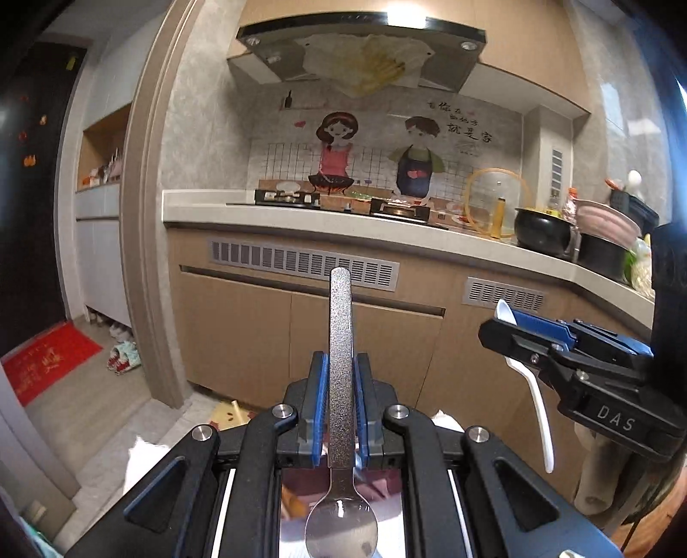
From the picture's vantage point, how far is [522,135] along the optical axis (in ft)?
3.019

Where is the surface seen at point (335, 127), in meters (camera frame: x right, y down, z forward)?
(-0.035, -0.791, 1.098)

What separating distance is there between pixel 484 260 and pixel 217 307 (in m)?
0.843

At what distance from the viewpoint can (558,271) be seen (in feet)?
1.887

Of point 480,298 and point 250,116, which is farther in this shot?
point 250,116

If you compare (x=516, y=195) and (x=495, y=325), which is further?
(x=516, y=195)

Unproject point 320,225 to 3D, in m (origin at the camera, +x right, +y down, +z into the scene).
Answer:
(-0.057, -0.171, 0.663)

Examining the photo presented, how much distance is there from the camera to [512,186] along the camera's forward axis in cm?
100.8

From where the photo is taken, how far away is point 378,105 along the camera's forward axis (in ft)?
3.366

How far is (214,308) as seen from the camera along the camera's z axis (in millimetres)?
837

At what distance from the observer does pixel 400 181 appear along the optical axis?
1.132 metres

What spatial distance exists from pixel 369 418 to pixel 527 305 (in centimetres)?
79.0

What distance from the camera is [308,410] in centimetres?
8.0

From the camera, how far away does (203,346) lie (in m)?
0.909

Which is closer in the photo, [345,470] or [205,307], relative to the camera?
[345,470]

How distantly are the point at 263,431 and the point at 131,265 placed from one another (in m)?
0.965

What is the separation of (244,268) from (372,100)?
98.6 cm

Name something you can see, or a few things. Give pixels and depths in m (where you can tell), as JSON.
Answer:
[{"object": "white towel", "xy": [146, 447], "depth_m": 0.287}, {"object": "metal spoon", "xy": [341, 526]}, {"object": "kitchen counter", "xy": [301, 217], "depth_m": 0.664}]
